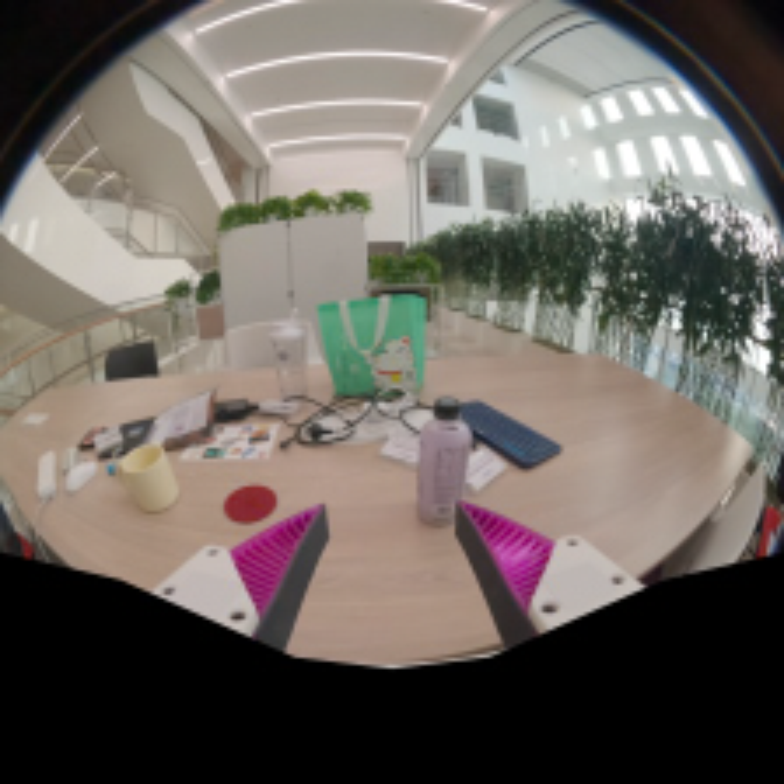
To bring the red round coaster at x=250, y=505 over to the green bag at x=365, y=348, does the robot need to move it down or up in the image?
Up
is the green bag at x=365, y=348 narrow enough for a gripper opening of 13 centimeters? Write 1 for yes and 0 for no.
0
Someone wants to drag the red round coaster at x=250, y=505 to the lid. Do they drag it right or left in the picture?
Right
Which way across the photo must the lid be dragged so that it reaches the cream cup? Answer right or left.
Left
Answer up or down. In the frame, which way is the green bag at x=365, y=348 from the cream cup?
Up
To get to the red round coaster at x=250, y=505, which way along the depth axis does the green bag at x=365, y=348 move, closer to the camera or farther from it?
Closer
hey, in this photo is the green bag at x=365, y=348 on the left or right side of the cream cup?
Right
